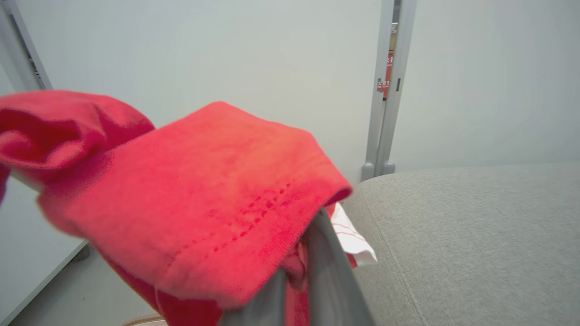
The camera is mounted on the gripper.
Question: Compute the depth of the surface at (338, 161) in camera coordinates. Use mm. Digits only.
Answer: 742

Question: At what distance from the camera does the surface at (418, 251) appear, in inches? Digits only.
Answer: 12.0

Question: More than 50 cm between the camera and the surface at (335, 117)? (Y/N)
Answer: Y

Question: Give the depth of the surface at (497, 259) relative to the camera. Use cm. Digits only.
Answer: 25.2

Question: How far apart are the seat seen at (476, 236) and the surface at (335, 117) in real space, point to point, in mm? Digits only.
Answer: 456

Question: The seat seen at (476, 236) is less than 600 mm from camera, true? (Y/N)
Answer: Y

